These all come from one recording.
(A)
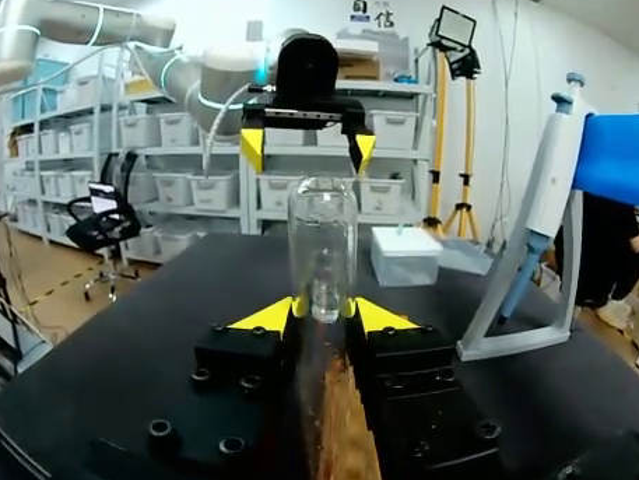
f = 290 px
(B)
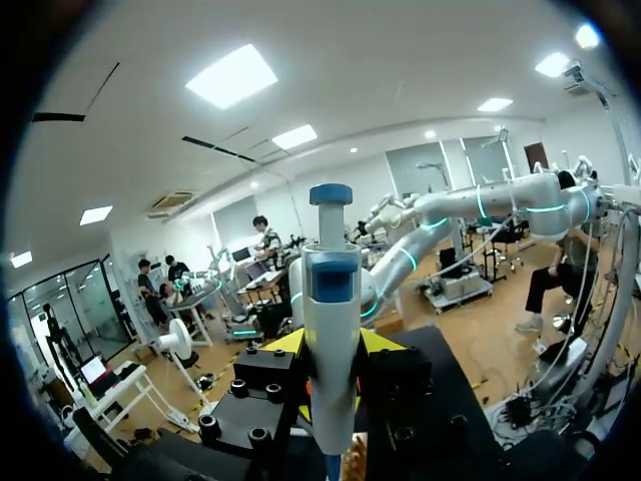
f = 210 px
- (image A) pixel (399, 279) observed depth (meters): 0.47
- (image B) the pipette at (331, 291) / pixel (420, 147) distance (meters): 5.91
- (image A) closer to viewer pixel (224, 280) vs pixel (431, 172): pixel (224, 280)
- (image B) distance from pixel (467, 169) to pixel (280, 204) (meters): 5.28
